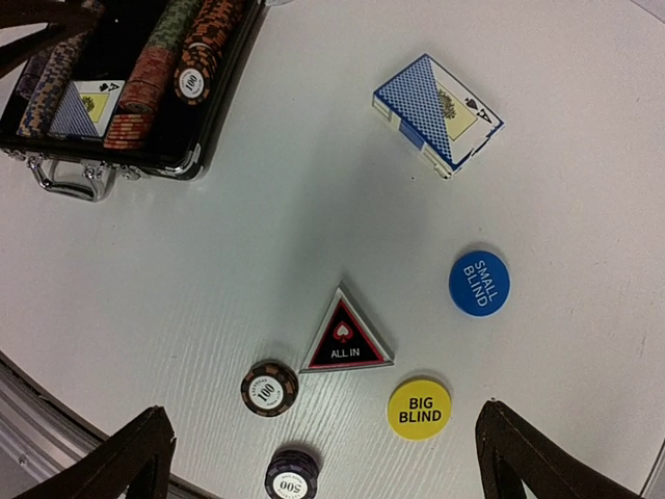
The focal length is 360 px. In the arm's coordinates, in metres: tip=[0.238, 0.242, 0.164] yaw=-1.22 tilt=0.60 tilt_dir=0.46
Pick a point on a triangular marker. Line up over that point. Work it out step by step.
Triangular marker: at (345, 343)
Spot straight below the gripper: (340, 351)
Error right in the image: about 0.003 m
Error up in the image: about 0.006 m
Image right, in the arm's axes = (cos(yaw), sin(yaw)) = (cos(-1.22), sin(-1.22)) = (0.344, -0.939)
Image up, in the arm's axes = (-sin(yaw), cos(yaw)) = (0.939, 0.344)
Move = error right * image right + error up * image up = 0.003 * (0.344, -0.939) + 0.006 * (0.939, 0.344) = (0.007, -0.001) m
New position = tip + move = (0.238, 0.242) + (0.007, -0.001) = (0.245, 0.241) m
Length of the move = sqrt(0.007^2 + (-0.001)^2) = 0.007 m
Lined up already (within 0.02 m)? 0.007 < 0.02, so yes
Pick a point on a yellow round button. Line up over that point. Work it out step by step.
Yellow round button: at (421, 404)
Spot straight below the gripper: (340, 351)
Error right in the image: about 0.060 m
Error up in the image: about -0.044 m
Image right, in the arm's axes = (cos(yaw), sin(yaw)) = (cos(-1.22), sin(-1.22)) = (0.344, -0.939)
Image up, in the arm's axes = (-sin(yaw), cos(yaw)) = (0.939, 0.344)
Move = error right * image right + error up * image up = 0.060 * (0.344, -0.939) + (-0.044) * (0.939, 0.344) = (-0.021, -0.071) m
New position = tip + move = (0.238, 0.242) + (-0.021, -0.071) = (0.217, 0.171) m
Length of the move = sqrt((-0.021)^2 + (-0.071)^2) = 0.074 m
Lined up already (within 0.02 m)? 0.074 >= 0.02, so no
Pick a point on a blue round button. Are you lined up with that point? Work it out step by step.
Blue round button: at (479, 283)
Spot straight below the gripper: (340, 351)
Error right in the image: about 0.108 m
Error up in the image: about 0.047 m
Image right, in the arm's axes = (cos(yaw), sin(yaw)) = (cos(-1.22), sin(-1.22)) = (0.344, -0.939)
Image up, in the arm's axes = (-sin(yaw), cos(yaw)) = (0.939, 0.344)
Move = error right * image right + error up * image up = 0.108 * (0.344, -0.939) + 0.047 * (0.939, 0.344) = (0.081, -0.085) m
New position = tip + move = (0.238, 0.242) + (0.081, -0.085) = (0.319, 0.157) m
Length of the move = sqrt(0.081^2 + (-0.085)^2) = 0.117 m
Lined up (within 0.02 m)? 0.117 >= 0.02, so no
